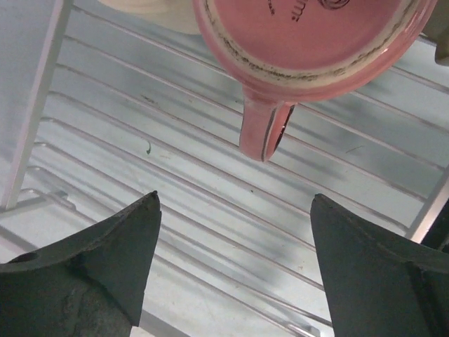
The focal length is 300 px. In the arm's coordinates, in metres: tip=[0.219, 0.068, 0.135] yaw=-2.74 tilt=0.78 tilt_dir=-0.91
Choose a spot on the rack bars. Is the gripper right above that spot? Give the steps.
Rack bars: at (149, 161)
Where the gripper would land: (270, 167)
Gap right in the image: about -0.119 m
Gap up in the image: about 0.002 m
Image right, in the arm's axes = (cos(yaw), sin(yaw)) = (cos(-2.74), sin(-2.74)) = (-0.920, -0.391)
Image up, in the arm's axes = (-sin(yaw), cos(yaw)) = (0.391, -0.920)
Move = gap right * image right + gap up * image up = -0.119 * (-0.920, -0.391) + 0.002 * (0.391, -0.920) = (0.110, 0.045) m
New position = tip + move = (0.219, 0.068) + (0.110, 0.045) = (0.329, 0.113) m
Distance to move = sqrt(0.110^2 + 0.045^2) = 0.119 m
Lined up (within 0.02 m)? 0.119 >= 0.02, so no
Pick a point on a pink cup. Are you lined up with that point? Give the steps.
Pink cup: at (311, 35)
Where the gripper would land: (270, 167)
Gap right in the image: about 0.034 m
Gap up in the image: about 0.068 m
Image right, in the arm's axes = (cos(yaw), sin(yaw)) = (cos(-2.74), sin(-2.74)) = (-0.920, -0.391)
Image up, in the arm's axes = (-sin(yaw), cos(yaw)) = (0.391, -0.920)
Move = gap right * image right + gap up * image up = 0.034 * (-0.920, -0.391) + 0.068 * (0.391, -0.920) = (-0.005, -0.076) m
New position = tip + move = (0.219, 0.068) + (-0.005, -0.076) = (0.214, -0.008) m
Distance to move = sqrt((-0.005)^2 + (-0.076)^2) = 0.076 m
Lined up (within 0.02 m)? 0.076 >= 0.02, so no
